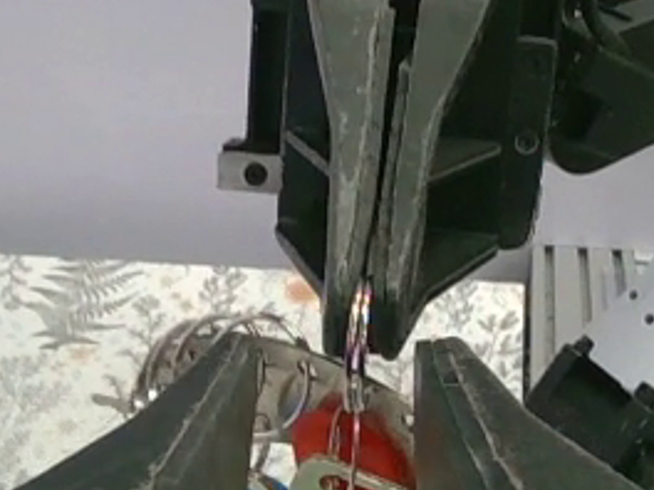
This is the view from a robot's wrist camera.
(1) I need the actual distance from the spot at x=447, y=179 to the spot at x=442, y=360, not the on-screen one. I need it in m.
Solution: About 0.082 meters, straight-line.
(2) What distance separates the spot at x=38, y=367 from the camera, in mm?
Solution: That's 782 millimeters.
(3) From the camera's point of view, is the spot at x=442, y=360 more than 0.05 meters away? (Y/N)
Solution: Y.
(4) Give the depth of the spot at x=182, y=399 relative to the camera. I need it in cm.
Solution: 11.3 centimeters from the camera.
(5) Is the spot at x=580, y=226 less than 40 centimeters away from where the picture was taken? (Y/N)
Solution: N.
